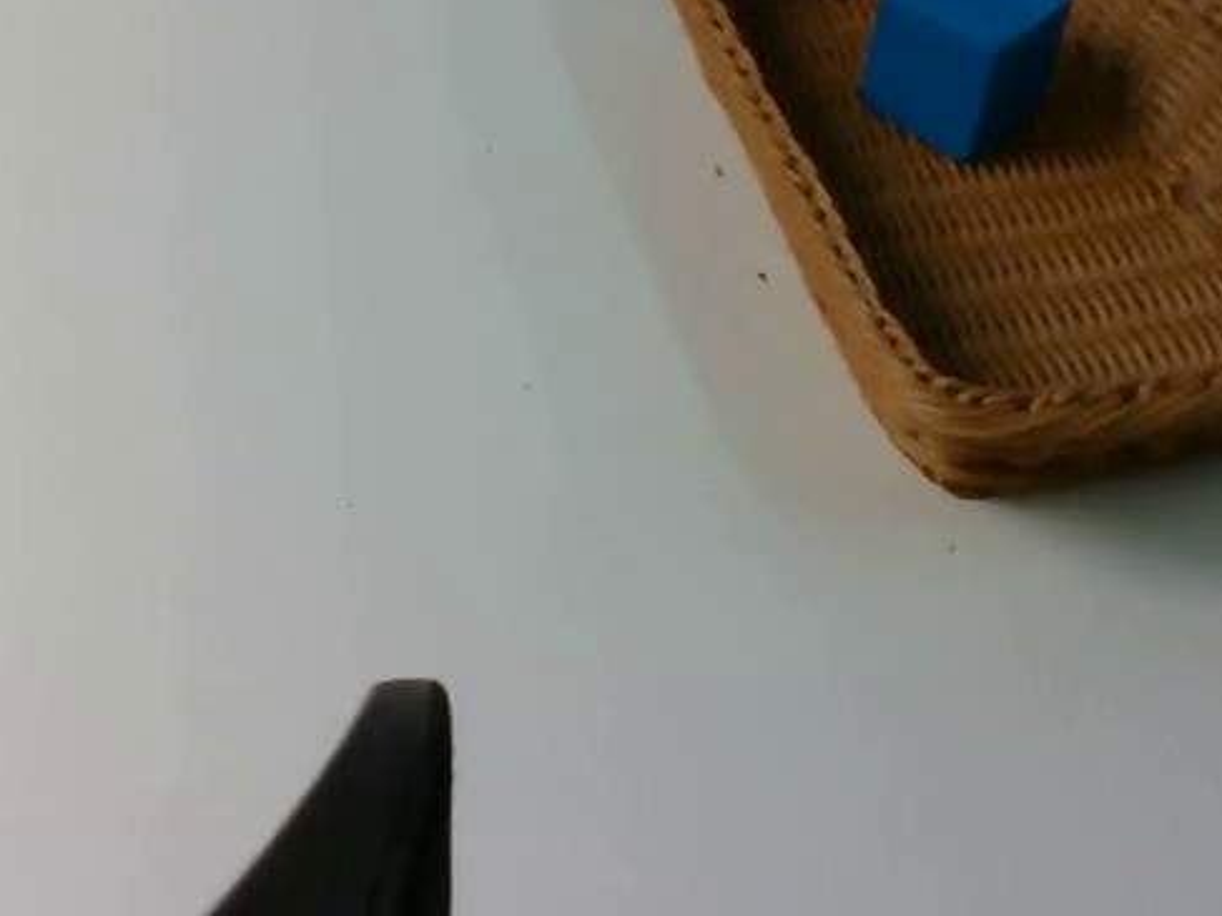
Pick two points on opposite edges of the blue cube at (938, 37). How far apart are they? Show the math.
True size ~ 7.1 cm
Endpoints: (879, 8), (1045, 91)
Size in the image = sqrt((1045 - 879)**2 + (91 - 8)**2) = 186 px
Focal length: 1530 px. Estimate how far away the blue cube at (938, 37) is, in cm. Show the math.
Distance from the camera = focal length * true size / size in the image = 1530 * 7.1 / 186 = 58.4 cm
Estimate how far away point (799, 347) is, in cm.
52.2
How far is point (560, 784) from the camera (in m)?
0.416
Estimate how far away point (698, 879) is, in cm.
40.0
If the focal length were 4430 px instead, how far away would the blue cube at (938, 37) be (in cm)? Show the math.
Distance from the camera = focal length * true size / size in the image = 4430 * 7.1 / 186 = 169.1 cm
